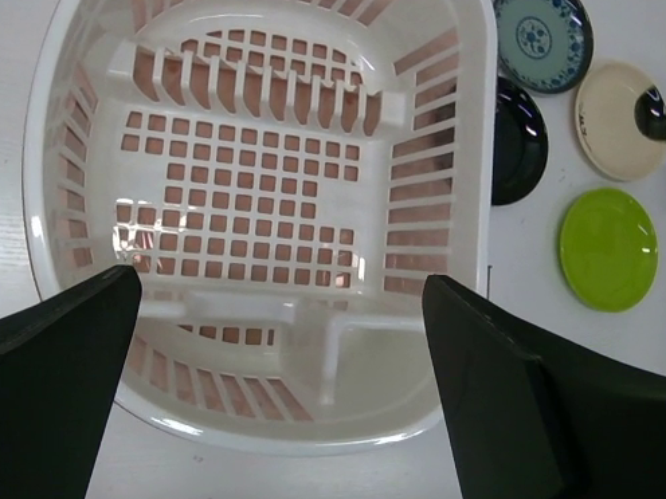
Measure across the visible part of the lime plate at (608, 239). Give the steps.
Real size: about 15.1 cm
Edge pixels: (608, 188), (608, 311)
Size in pixels = 311 - 188 = 123 px
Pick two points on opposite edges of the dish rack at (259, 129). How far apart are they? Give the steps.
Real size: about 32.6 cm
Edge pixels: (24, 161), (489, 182)
Size in pixels = sqrt((489 - 24)^2 + (182 - 161)^2) = 465 px
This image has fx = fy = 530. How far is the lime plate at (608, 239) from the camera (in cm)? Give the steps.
Distance = focal length * real size / size in pixels = 530 * 15.1 / 123 = 65.1 cm
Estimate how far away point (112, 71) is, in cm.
44.0
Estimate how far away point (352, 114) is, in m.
0.535
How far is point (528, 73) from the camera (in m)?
0.632
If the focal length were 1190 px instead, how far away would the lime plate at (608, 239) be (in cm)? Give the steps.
Distance = focal length * real size / size in pixels = 1190 * 15.1 / 123 = 146.1 cm
